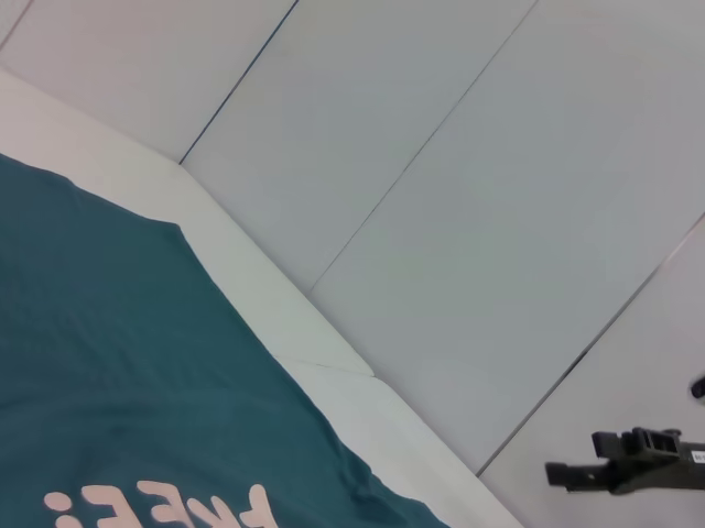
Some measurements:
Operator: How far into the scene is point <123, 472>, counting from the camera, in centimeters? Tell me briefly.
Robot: Looking through the camera, point <123, 472> is about 39.2 cm away.
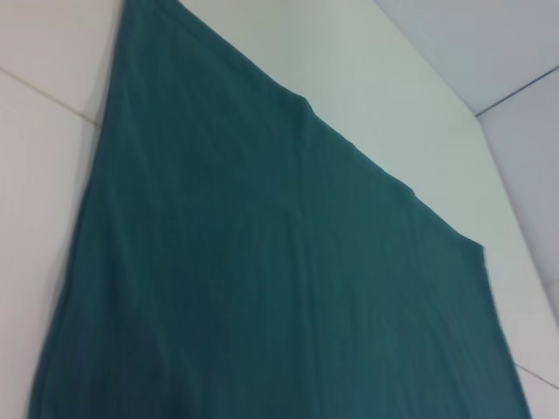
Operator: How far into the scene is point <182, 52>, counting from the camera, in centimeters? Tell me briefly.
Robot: Looking through the camera, point <182, 52> is about 38.7 cm away.
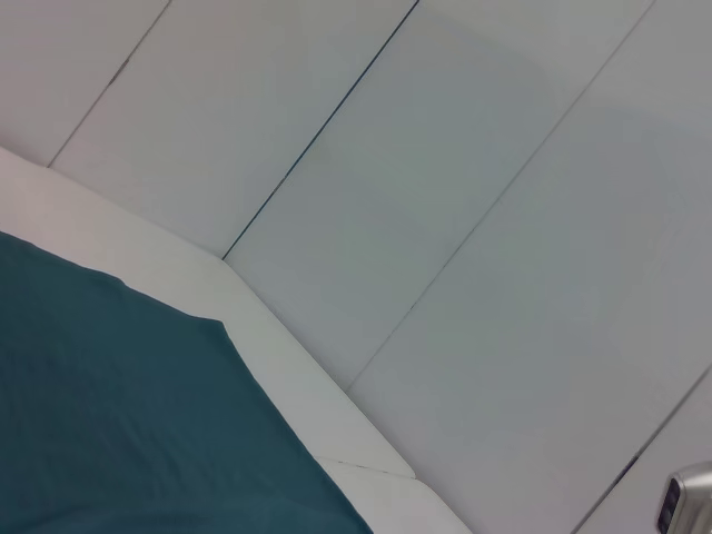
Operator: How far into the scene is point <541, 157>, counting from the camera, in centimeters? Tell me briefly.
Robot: Looking through the camera, point <541, 157> is about 103.4 cm away.
